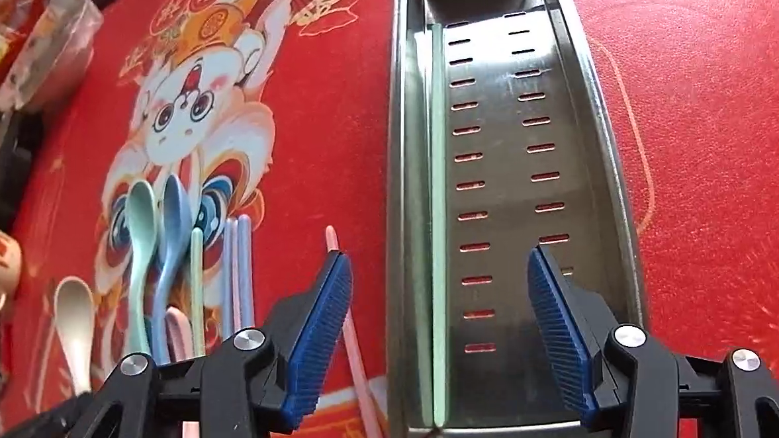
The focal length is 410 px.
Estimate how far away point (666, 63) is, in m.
0.205
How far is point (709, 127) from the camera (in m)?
0.183
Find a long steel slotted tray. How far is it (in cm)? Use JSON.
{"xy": [503, 160], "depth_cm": 20.6}
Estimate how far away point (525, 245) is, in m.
0.185
